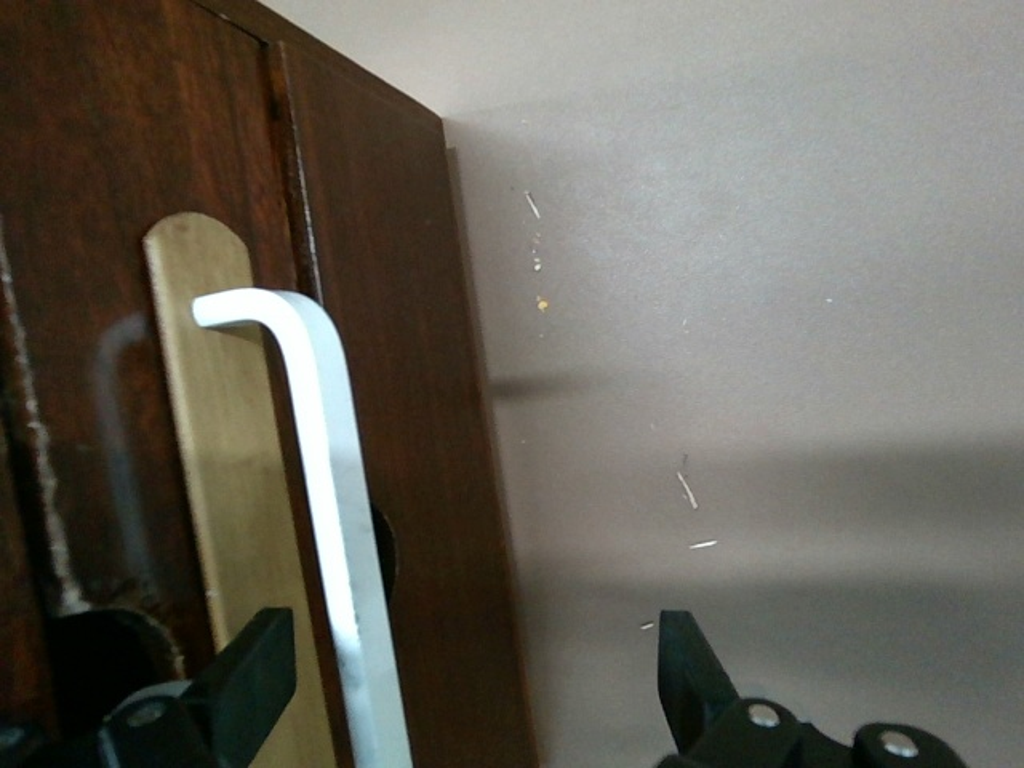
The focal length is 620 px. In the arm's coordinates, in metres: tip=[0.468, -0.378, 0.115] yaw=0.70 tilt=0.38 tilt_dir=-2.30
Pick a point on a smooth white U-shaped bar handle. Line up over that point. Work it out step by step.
Smooth white U-shaped bar handle: at (304, 332)
Where the gripper would land: (596, 491)
Offset right in the image ≈ -0.027 m
Offset up in the image ≈ 0.079 m
Image right, in the arm's axes = (cos(yaw), sin(yaw)) = (cos(0.70), sin(0.70)) = (0.765, 0.644)
Image up, in the arm's axes = (-sin(yaw), cos(yaw)) = (-0.644, 0.765)
Move = offset right × image right + offset up × image up = -0.027 × (0.765, 0.644) + 0.079 × (-0.644, 0.765) = (-0.072, 0.043) m
Target = tip + move = (0.468, -0.378) + (-0.072, 0.043) = (0.396, -0.335) m
Distance to move = √((-0.072)² + 0.043²) = 0.084 m
Lined up before the move (within 0.02 m)? 0.084 ≥ 0.02, so no
